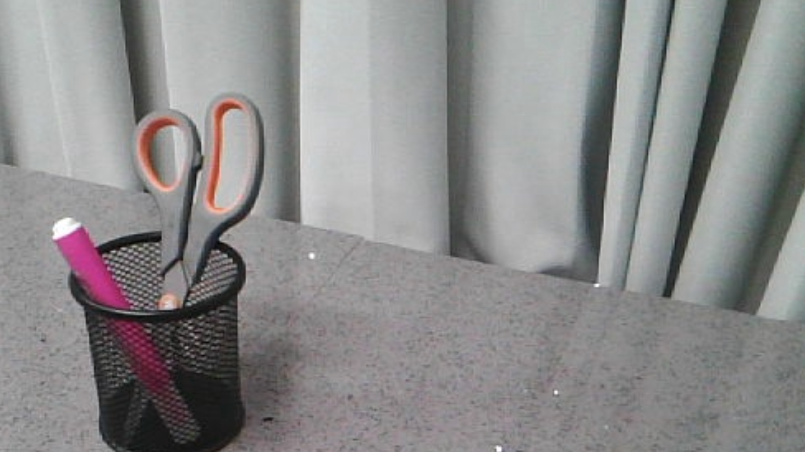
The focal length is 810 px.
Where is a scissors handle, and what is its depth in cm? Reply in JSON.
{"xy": [174, 197], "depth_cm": 43.0}
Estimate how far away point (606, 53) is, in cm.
56.9
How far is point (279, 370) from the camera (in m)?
0.508
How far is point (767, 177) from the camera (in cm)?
56.9
